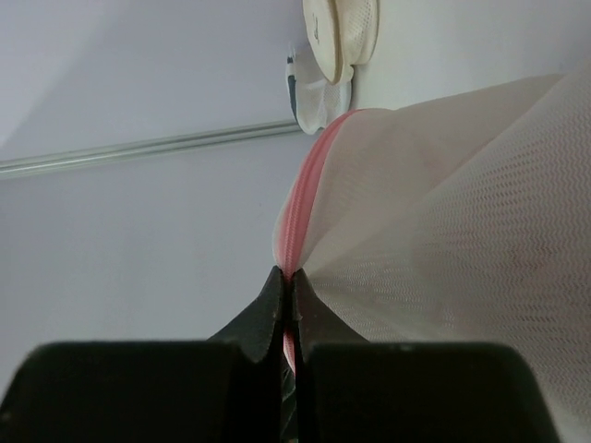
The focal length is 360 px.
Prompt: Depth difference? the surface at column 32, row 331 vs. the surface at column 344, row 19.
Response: About 12.7 inches

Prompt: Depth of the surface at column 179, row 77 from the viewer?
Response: About 29.8 inches

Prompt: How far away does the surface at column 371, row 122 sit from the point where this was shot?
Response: About 6.8 inches

